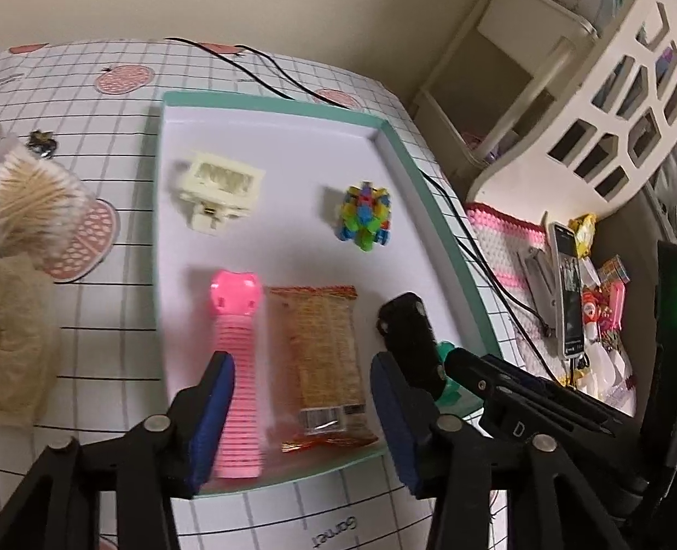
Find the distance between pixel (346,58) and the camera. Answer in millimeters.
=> 465 mm
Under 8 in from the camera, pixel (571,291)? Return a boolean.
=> False
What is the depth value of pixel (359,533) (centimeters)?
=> 15.7 cm
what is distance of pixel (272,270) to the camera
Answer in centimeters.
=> 21.8 cm
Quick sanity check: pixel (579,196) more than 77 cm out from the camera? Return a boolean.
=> False
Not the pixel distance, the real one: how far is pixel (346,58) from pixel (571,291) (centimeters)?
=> 47.3 cm
